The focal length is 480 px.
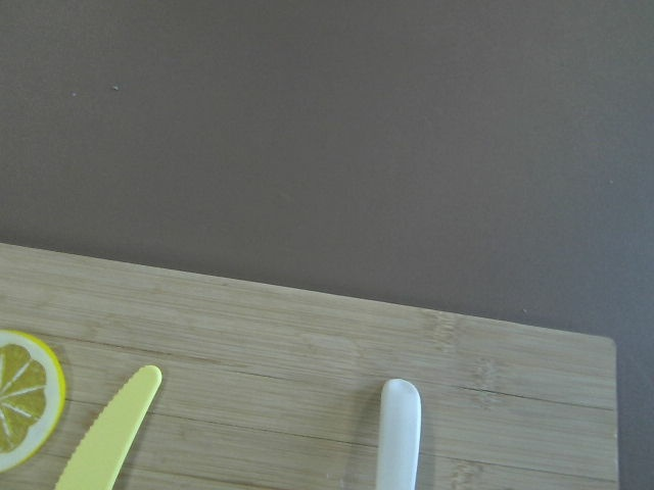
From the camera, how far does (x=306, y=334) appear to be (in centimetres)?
21.7

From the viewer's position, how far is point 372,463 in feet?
0.67

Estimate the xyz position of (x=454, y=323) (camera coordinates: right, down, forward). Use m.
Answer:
(0.059, 0.035, 0.223)

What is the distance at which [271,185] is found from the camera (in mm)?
252

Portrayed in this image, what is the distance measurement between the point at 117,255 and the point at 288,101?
0.404 ft

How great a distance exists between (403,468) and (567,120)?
213 millimetres

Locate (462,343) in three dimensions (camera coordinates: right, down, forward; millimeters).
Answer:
(63, 45, 221)

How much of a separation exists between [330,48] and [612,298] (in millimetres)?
208

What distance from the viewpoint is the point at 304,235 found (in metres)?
0.25

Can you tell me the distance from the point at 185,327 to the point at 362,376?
8.2 cm

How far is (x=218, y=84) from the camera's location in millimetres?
266

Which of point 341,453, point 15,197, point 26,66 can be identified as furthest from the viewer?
point 26,66

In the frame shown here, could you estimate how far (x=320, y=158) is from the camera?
258 millimetres

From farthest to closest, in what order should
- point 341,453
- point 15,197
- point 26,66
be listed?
point 26,66 → point 15,197 → point 341,453

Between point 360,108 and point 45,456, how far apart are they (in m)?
0.23

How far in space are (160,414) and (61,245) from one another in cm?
10.0

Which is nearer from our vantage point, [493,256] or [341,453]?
[341,453]

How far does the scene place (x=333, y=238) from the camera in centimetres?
24.6

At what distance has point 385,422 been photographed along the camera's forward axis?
199mm

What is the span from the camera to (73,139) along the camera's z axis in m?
0.25

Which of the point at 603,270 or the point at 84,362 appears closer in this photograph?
the point at 84,362

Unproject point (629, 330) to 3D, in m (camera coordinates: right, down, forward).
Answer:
(0.155, 0.042, 0.244)

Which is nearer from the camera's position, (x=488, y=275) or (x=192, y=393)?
(x=192, y=393)
